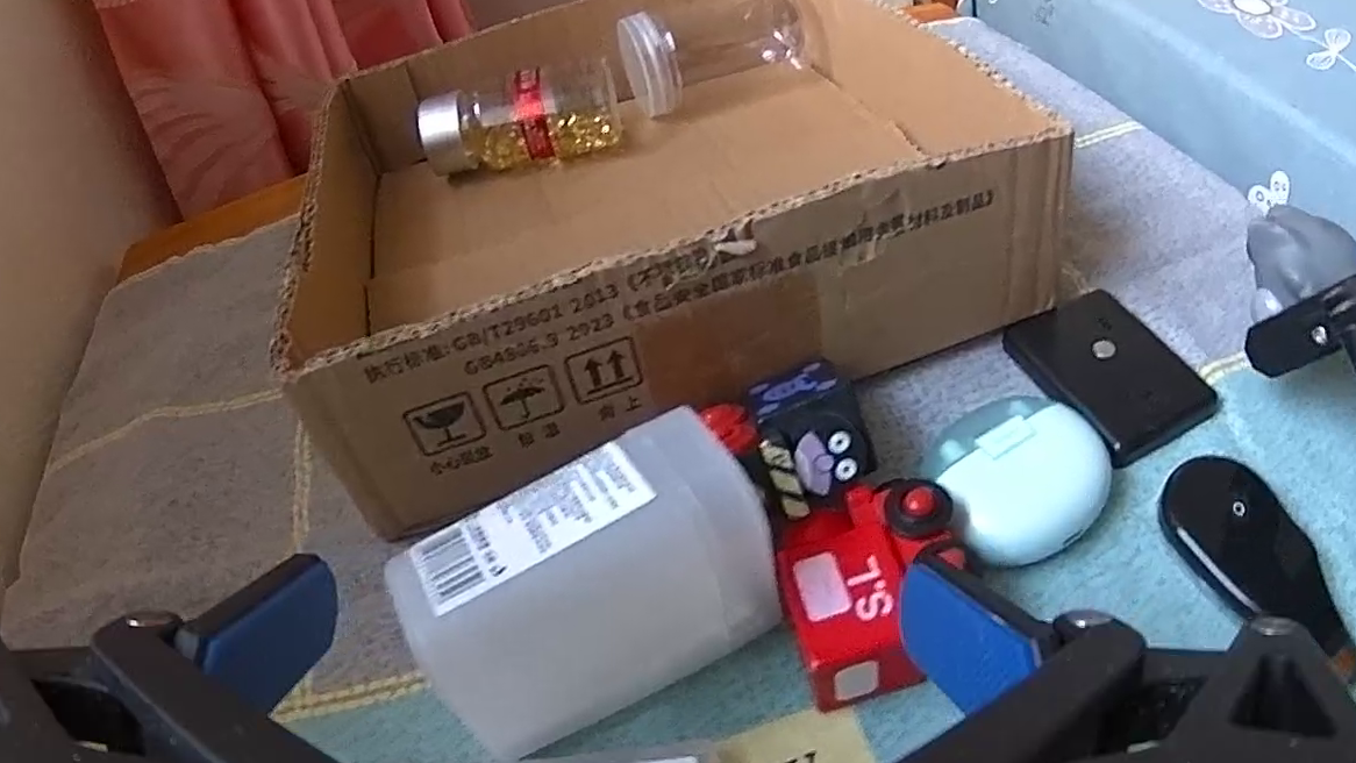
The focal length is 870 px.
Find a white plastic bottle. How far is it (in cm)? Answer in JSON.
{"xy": [584, 578], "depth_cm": 18.2}
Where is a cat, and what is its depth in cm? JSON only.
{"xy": [1299, 264], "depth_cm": 20.8}
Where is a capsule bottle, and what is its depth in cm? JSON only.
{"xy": [526, 125], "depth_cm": 38.9}
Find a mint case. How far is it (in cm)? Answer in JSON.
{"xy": [1020, 485], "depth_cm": 21.7}
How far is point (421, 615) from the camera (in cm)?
17.7
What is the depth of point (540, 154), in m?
0.399
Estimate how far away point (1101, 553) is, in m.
0.217
